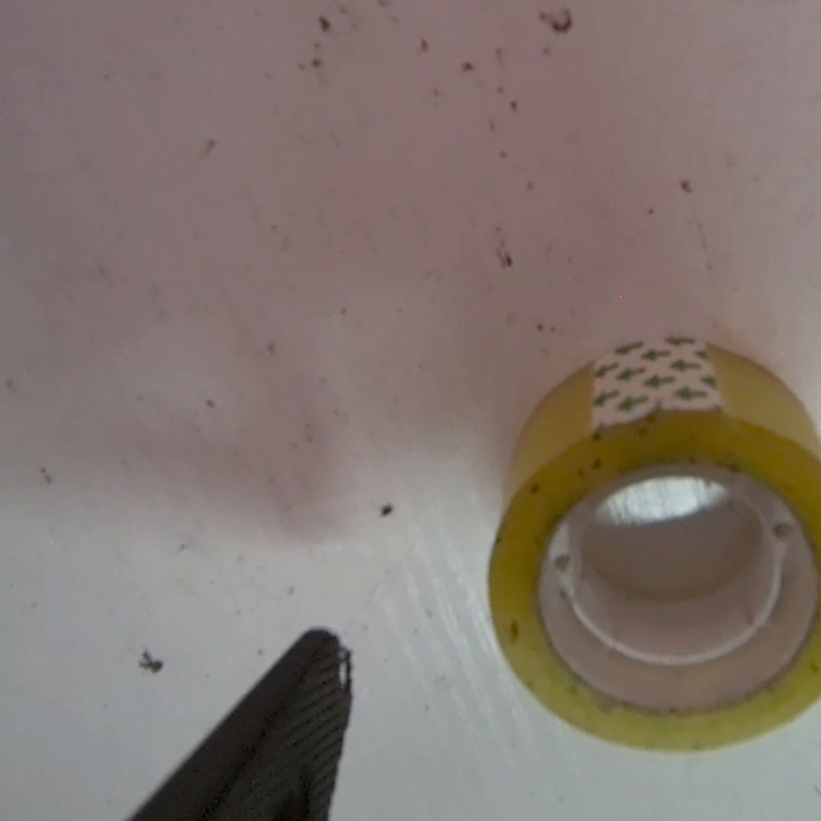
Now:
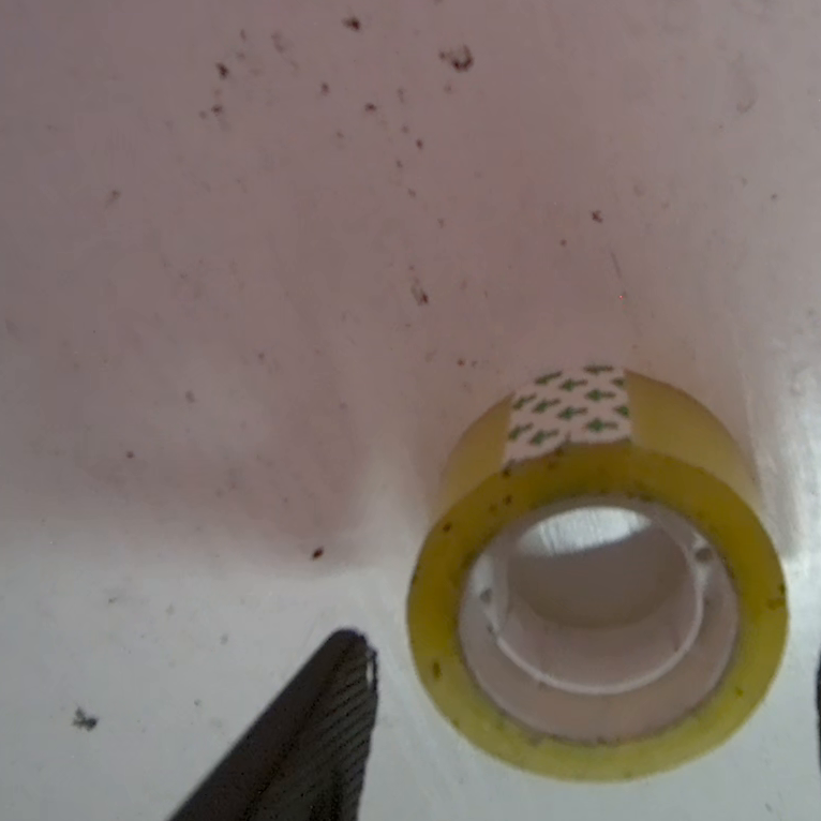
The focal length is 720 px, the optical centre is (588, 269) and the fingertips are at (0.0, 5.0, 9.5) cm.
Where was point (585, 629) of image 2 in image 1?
[653, 601]
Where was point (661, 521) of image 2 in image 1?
[745, 493]
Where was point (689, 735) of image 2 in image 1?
[761, 710]
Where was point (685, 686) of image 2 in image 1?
[758, 660]
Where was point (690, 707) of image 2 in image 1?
[763, 682]
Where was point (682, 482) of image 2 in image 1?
[771, 454]
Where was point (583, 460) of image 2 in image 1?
[674, 427]
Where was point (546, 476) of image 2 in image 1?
[635, 441]
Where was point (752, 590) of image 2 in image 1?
out of view
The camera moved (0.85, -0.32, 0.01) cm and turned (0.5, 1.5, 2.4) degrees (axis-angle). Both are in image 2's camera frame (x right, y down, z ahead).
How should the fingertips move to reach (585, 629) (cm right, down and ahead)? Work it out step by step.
In image 1: (653, 601)
Lens distortion: small
With the camera's turn undone = (653, 601) rotated by (-0.5, -1.5, -2.4) degrees = (648, 605)
Shift in x = 648 − 585 = 63 px
Pixels from centre = 648 − 588 = 60 px
Depth = (focal length × move right − pixels from centre × move ahead) ÷ shift = (720 × 0.85 − 60 × 0.01) ÷ 63 = (612 − 0.6) ÷ 63 = 611.4 ÷ 63 = 9.7 cm
Right of the camera ≈ 0.0 cm
Down from the camera ≈ 4.5 cm
Offset = (right, down, depth) − fingertips = (0.0, 4.5, 9.7) − (0.0, 5.0, 9.5) = (0.0, -0.5, 0.2) cm
Between the fingers? yes
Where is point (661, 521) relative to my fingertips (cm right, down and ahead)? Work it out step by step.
In image 1: (745, 493)
Lens distortion: small
With the camera's turn undone = (745, 493) rotated by (-0.5, -1.5, -2.4) degrees = (735, 492)
Shift in x = 735 − 661 = 74 px
Pixels from centre = 735 − 588 = 147 px
Depth = (focal length × move right − pixels from centre × move ahead) ÷ shift = (720 × 0.85 − 147 × 0.01) ÷ 74 = (612 − 1.47) ÷ 74 = 610.53 ÷ 74 = 8.3 cm
Right of the camera ≈ 0.8 cm
Down from the camera ≈ 2.7 cm
Offset = (right, down, depth) − fingertips = (0.8, 2.7, 8.3) − (0.0, 5.0, 9.5) = (0.8, -2.3, -1.2) cm
Between the fingers? no
